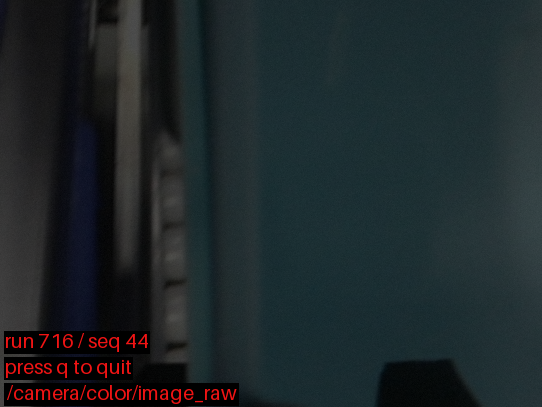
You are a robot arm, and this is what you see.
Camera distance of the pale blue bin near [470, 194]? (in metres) 0.209 m
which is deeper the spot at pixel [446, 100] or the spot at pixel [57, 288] the spot at pixel [57, 288]
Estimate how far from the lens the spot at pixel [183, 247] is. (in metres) 0.365 m
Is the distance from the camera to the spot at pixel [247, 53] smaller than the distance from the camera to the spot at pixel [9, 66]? yes
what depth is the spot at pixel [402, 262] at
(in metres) 0.210 m
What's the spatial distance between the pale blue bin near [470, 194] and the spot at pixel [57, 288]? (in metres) 0.199 m
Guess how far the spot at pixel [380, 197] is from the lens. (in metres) 0.214 m
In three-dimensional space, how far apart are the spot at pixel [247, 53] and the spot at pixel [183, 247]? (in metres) 0.173 m
